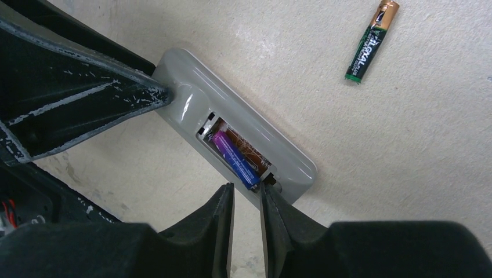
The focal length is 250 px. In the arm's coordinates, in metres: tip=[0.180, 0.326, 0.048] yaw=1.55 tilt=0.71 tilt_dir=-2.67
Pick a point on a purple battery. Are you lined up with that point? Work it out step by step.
Purple battery: pixel (232, 156)
Spot straight below the gripper: (252, 182)
Gap right in the picture ≈ -0.013 m
Gap up in the picture ≈ 0.015 m
Picture right, in the arm's axes = (cos(yaw), sin(yaw)) = (cos(1.55), sin(1.55)) = (0.021, 1.000)
Picture up, in the arm's axes = (-sin(yaw), cos(yaw)) = (-1.000, 0.021)
Move = gap right · picture right + gap up · picture up = -0.013 · (0.021, 1.000) + 0.015 · (-1.000, 0.021) = (-0.015, -0.013) m
New position = tip + move = (0.180, 0.326) + (-0.015, -0.013) = (0.165, 0.313) m
Length of the move = √((-0.015)² + (-0.013)²) = 0.01985 m
Lined up (within 0.02 m)? 0.01985 < 0.02, so yes
